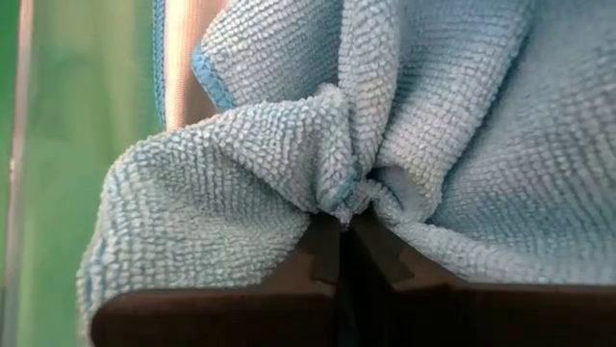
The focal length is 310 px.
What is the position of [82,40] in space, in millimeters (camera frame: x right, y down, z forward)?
(-107, -63, 147)

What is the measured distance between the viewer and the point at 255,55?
0.091 meters

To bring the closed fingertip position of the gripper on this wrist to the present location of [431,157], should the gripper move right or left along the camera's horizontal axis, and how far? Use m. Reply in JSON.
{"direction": "right", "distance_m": 0.026}

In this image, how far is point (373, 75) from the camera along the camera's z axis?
89 mm

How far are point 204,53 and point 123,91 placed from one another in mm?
79

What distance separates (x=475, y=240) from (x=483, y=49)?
0.178 ft

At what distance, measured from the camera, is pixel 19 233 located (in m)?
0.131

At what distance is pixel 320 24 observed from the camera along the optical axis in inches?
3.68

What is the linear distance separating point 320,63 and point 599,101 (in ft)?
0.233

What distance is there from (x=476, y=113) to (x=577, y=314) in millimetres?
65

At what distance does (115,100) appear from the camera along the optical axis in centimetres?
14.5

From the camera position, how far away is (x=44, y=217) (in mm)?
134

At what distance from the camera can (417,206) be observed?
0.323ft

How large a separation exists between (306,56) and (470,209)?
6.8 centimetres

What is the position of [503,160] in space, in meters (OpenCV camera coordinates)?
(0.054, -0.004, 0.085)

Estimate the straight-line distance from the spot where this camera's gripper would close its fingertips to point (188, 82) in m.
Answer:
0.080

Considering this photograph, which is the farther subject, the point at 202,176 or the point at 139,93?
the point at 139,93

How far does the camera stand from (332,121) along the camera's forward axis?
0.089 m

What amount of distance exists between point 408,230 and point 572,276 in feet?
0.133

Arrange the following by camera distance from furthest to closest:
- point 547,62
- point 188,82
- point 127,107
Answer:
point 127,107 → point 188,82 → point 547,62

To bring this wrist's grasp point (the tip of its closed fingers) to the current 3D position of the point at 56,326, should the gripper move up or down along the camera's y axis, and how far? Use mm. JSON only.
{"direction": "down", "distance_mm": 44}

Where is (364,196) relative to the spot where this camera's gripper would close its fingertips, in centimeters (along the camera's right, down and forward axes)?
(0.7, -1.2, -1.0)

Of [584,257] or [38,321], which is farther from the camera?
[38,321]

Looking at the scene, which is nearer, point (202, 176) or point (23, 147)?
point (202, 176)

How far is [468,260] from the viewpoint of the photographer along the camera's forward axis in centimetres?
8.2

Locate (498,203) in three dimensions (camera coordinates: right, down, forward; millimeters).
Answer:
(54, 8, 88)

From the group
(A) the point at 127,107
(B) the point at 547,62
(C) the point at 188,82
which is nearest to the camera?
(B) the point at 547,62
